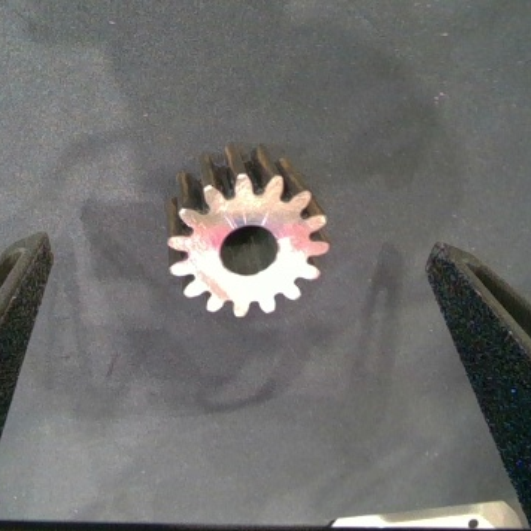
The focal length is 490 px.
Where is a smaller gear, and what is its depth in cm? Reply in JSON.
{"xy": [248, 218], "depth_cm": 11.9}
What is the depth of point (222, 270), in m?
0.127
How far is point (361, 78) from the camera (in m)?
0.126
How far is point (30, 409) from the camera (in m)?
0.183
